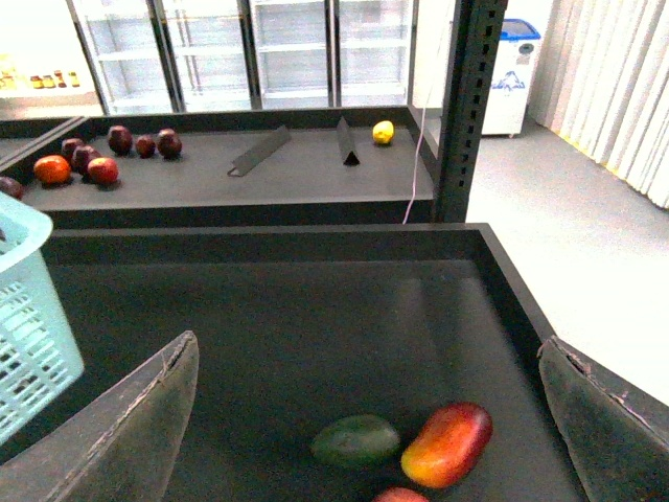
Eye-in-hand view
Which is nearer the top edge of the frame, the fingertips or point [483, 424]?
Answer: the fingertips
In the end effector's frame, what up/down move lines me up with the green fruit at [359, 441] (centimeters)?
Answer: 34 down
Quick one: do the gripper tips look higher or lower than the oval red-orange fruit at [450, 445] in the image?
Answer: higher
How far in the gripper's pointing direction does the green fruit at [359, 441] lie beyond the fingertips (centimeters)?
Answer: 22
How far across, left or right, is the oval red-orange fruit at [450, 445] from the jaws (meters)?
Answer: 0.12 to the right
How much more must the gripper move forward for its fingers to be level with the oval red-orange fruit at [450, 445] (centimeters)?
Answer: 21
